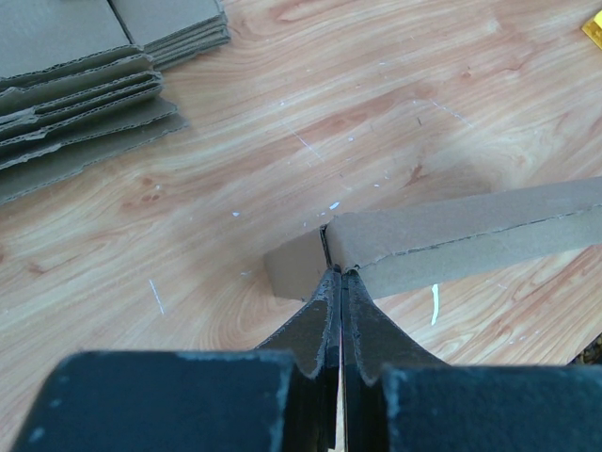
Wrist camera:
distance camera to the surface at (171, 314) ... 259mm
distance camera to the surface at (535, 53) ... 371mm
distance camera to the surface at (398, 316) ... 292mm
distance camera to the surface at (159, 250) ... 264mm
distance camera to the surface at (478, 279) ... 313mm
